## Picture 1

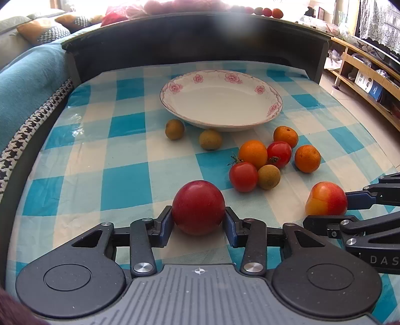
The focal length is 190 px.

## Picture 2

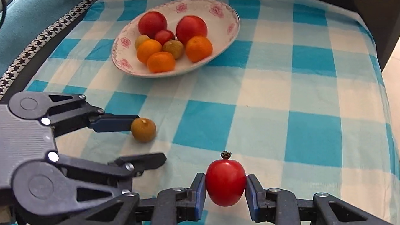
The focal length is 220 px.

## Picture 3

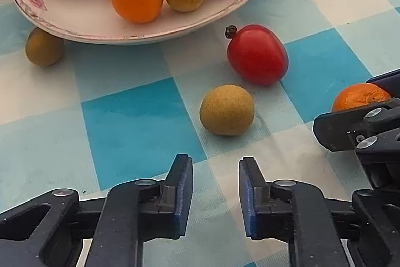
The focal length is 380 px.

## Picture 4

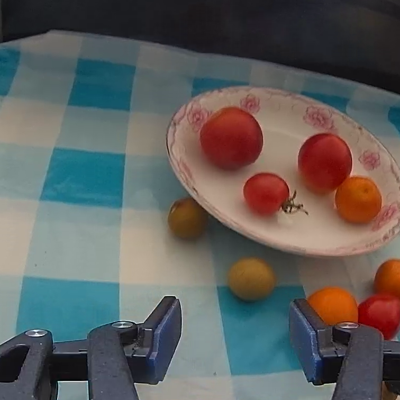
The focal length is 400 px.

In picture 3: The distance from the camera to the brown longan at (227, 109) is 18 cm.
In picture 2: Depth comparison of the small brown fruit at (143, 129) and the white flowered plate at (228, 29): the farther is the white flowered plate.
